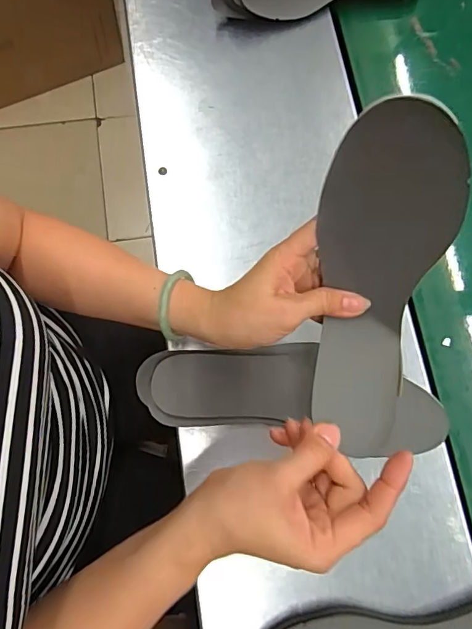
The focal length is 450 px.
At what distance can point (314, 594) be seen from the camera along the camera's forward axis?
42.1 centimetres

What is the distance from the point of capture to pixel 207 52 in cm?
50.5

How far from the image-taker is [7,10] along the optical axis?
3.202ft

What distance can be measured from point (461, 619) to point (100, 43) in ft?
4.822

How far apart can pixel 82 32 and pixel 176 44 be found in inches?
35.94

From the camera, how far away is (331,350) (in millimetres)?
361

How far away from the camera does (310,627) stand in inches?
15.76

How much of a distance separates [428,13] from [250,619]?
0.688 m

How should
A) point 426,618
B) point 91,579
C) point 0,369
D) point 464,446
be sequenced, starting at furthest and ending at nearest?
1. point 464,446
2. point 426,618
3. point 91,579
4. point 0,369

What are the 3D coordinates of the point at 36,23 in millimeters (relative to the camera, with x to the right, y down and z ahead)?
(-529, -771, 1079)

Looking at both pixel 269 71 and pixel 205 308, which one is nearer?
pixel 205 308

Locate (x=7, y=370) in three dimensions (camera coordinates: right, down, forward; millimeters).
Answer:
(-137, 32, 259)

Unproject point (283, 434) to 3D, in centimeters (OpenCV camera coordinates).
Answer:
(3.2, 8.4, 34.0)

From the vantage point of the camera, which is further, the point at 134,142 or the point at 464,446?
the point at 134,142

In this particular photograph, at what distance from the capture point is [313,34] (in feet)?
1.730

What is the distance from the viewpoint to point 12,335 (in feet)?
0.866

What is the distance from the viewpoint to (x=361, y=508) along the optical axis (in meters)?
0.298

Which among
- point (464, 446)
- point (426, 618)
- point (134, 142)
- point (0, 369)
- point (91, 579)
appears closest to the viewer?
point (0, 369)

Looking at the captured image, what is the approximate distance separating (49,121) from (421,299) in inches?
47.87

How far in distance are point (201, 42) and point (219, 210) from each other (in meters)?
0.217

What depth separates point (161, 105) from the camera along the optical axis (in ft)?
1.583

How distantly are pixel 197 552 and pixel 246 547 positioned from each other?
0.030 metres

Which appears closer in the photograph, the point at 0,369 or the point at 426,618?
the point at 0,369
